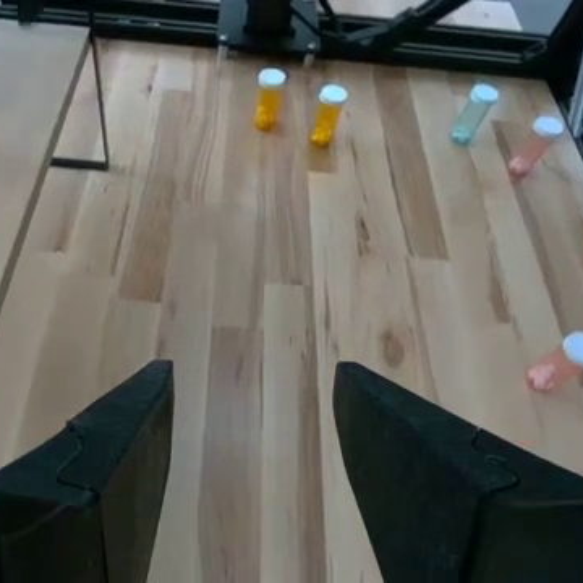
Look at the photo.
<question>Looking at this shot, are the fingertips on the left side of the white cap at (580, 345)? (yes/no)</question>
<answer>Yes.</answer>
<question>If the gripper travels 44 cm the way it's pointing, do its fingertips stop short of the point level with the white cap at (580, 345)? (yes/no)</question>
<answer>No.</answer>
